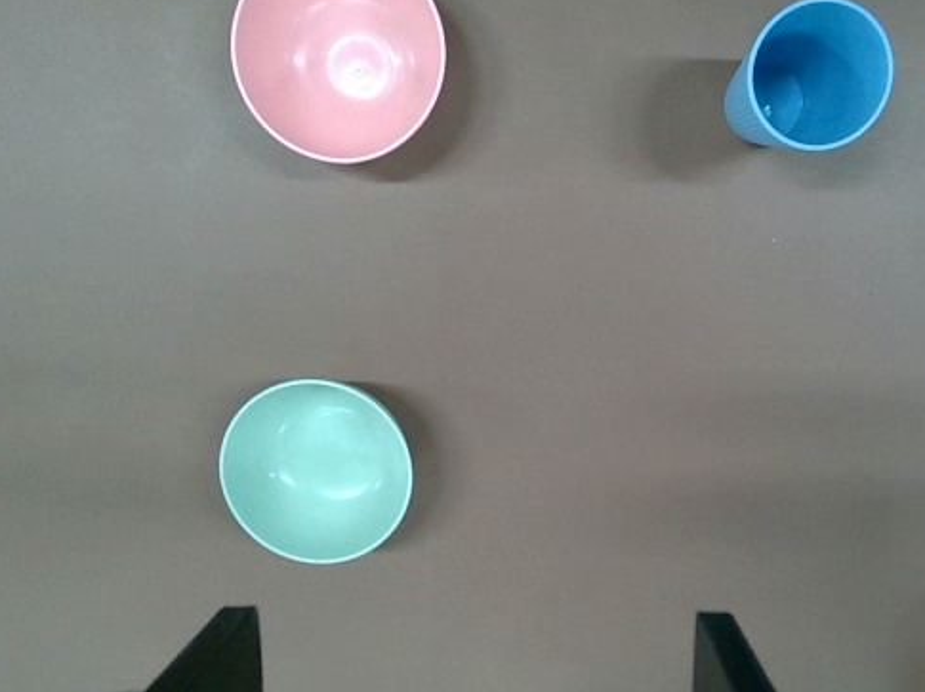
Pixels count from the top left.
Q: Quick check: the green bowl wider than 8 in?
A: no
